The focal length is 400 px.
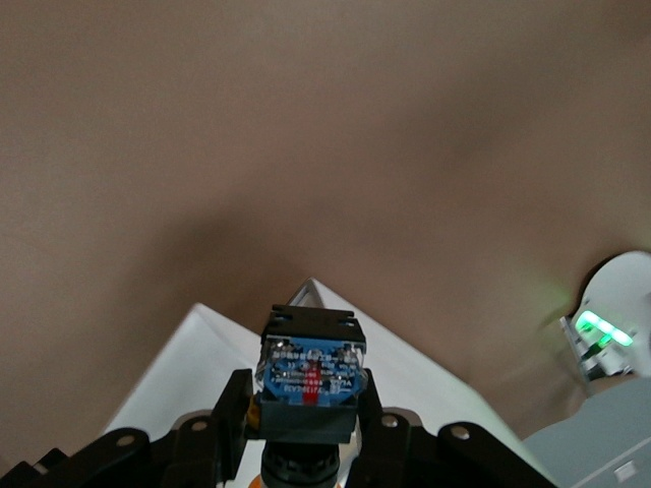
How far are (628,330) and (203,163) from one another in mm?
622

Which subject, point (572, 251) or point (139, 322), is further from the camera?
point (572, 251)

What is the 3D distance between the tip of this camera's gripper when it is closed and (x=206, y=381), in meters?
0.165

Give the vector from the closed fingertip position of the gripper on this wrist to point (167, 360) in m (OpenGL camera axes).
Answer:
(-0.105, -0.023, -0.119)

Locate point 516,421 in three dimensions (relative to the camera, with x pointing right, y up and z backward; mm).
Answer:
(340, -317, -704)

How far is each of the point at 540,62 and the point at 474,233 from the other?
0.762 feet

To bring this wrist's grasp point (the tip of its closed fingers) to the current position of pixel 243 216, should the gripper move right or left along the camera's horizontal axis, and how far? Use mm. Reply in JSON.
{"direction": "left", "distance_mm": 92}

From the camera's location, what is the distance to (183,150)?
44.5 cm

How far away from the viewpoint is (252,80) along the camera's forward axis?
17.15 inches

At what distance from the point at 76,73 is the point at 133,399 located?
1.086 ft

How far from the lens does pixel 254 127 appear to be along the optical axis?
452 mm

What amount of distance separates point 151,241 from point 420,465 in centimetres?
44.0

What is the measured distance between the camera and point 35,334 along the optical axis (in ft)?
1.562

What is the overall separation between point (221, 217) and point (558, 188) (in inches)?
18.58

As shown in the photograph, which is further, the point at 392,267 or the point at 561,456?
the point at 561,456

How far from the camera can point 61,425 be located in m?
0.520

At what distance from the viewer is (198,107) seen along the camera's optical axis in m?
0.433

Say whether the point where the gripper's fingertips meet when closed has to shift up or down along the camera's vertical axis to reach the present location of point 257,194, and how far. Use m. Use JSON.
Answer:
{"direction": "up", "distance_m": 0.121}

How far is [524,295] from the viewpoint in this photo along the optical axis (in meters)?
0.614

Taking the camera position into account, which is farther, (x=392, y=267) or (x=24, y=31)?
(x=392, y=267)

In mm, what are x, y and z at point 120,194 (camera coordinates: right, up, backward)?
(-236, 58, -446)

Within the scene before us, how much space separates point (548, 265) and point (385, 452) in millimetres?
603

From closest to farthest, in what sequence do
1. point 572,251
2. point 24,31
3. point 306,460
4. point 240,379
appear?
point 306,460
point 240,379
point 24,31
point 572,251

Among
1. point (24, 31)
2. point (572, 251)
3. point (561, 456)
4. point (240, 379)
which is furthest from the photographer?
point (561, 456)

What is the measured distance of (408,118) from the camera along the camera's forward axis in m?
0.484

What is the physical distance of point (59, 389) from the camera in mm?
504

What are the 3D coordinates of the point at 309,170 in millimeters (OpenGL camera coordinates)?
(-22, 92, -481)
